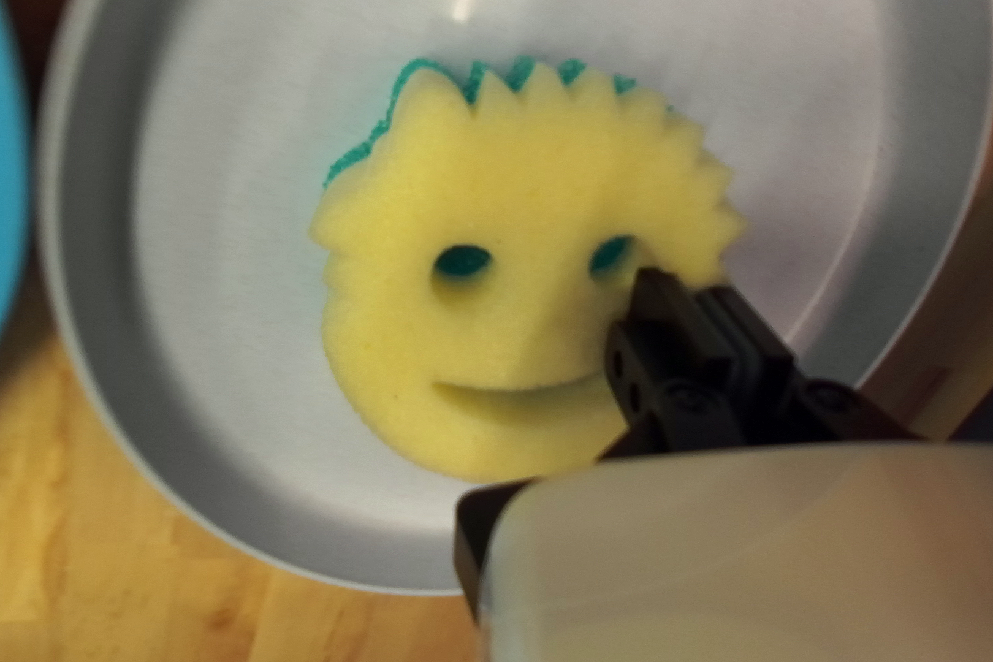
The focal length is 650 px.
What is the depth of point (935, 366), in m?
0.27
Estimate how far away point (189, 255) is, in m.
0.17
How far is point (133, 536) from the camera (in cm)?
22.1
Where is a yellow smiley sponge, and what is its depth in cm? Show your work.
Location: (468, 318)
Endpoints: (385, 443), (619, 88)
Size in pixels = sqrt((619 - 385)^2 + (443 - 88)^2) = 425 px
True size ≈ 9.3 cm
Depth = focal length * true size / size in pixels = 650 * 9.3 / 425 = 14.2 cm
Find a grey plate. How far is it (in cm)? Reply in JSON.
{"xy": [105, 318], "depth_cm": 16.0}
